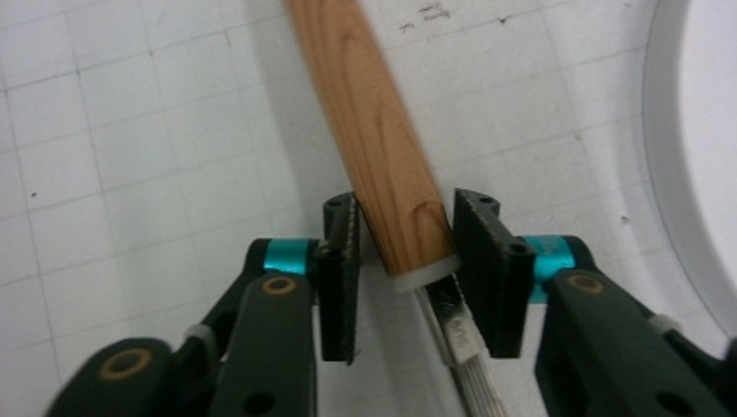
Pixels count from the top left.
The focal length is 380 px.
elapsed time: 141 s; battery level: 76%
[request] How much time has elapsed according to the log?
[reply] The elapsed time is 141 s.
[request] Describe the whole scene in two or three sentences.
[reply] Two black gripper fingers with shiny teal parts are on either side of a brown wooden handle, which has a pale end and a metal part coming out of it. They are above a whitish surface marked with a faint grid of lines. Part of a white object with a curved edge shows on the right.
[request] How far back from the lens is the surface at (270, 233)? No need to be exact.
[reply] About 11 centimeters.
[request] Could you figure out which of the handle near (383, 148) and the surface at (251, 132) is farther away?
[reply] The surface at (251, 132).
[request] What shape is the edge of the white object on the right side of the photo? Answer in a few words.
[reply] Curved, like a circle's edge
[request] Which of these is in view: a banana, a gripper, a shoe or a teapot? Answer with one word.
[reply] Gripper
